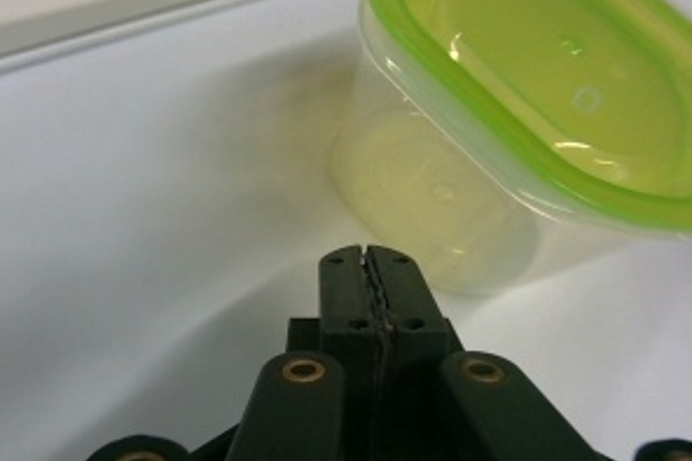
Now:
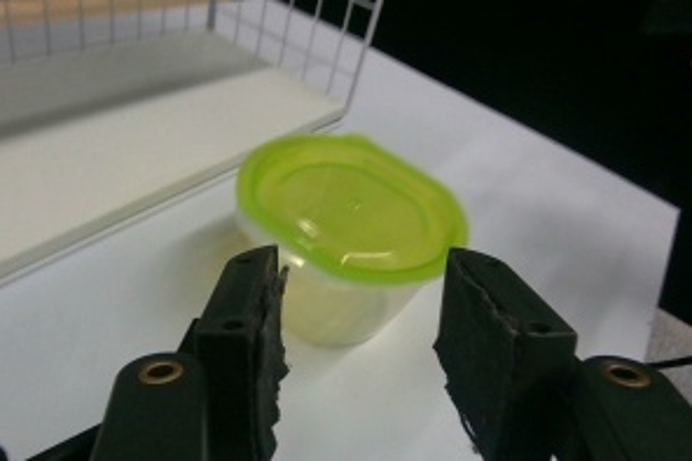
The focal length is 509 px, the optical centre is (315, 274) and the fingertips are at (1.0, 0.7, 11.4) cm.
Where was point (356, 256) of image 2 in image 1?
[565, 143]
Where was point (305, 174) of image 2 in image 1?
out of view
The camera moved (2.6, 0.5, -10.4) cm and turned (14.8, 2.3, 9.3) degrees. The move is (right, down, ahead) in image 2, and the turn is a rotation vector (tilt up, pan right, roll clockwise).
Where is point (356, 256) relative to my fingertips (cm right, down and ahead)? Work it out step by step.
Same point in image 1: (565, 143)
Lens distortion: small
Corrected for the turn = (565, 143) rotated by (-14.8, -2.3, -9.3) degrees = (518, 243)
Parallax in x = 518 − 356 = 162 px
Pixels from centre = 518 − 315 = 203 px
Depth = (focal length × move right − pixels from centre × move ahead) ÷ parallax = (509 × 2.6 − 203 × (-10.4)) ÷ 162 = (1323.4 − (-2111.2)) ÷ 162 = 3434.6 ÷ 162 = 21.2 cm
Right of the camera = (x − centre x) × depth ÷ focal length = (356 − 315) × 21.2 ÷ 509 = 1.7 cm
Down from the camera = (y − centre y) × depth ÷ focal length = (256 − 274) × 21.2 ÷ 509 = -0.7 cm
From the fingertips = (right, down, depth) − fingertips = (1.7, -0.7, 21.2) − (1.0, 0.7, 11.4) = (0.7, -1.4, 9.8) cm
Would the fingertips close on that exact spot? no
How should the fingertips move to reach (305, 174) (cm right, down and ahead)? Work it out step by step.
Same point in image 1: out of view, so can't triangulate
Depth ≈ 24.2 cm
Right of the camera = (x − centre x) × depth ÷ focal length = (305 − 315) × 24.2 ÷ 509 = -0.5 cm
Down from the camera = (y − centre y) × depth ÷ focal length = (174 − 274) × 24.2 ÷ 509 = -4.8 cm
From the fingertips = (right, down, depth) − fingertips = (-0.5, -4.8, 24.2) − (1.0, 0.7, 11.4) = (-1.5, -5.5, 12.8) cm
Would the fingertips close on that exact spot? no
